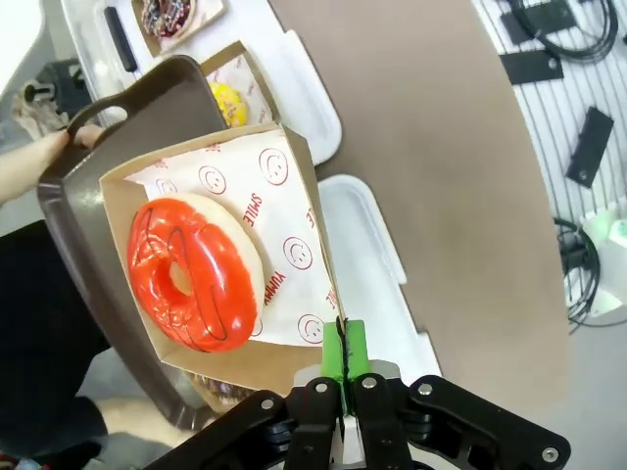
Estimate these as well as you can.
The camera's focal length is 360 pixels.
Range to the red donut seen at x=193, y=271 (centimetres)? 15.8 centimetres
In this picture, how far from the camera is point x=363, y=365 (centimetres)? 11.4 centimetres
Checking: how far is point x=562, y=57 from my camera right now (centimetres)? 45.4 centimetres
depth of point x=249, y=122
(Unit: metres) 0.484 metres
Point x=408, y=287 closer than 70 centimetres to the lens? Yes
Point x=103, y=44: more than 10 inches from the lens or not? Yes
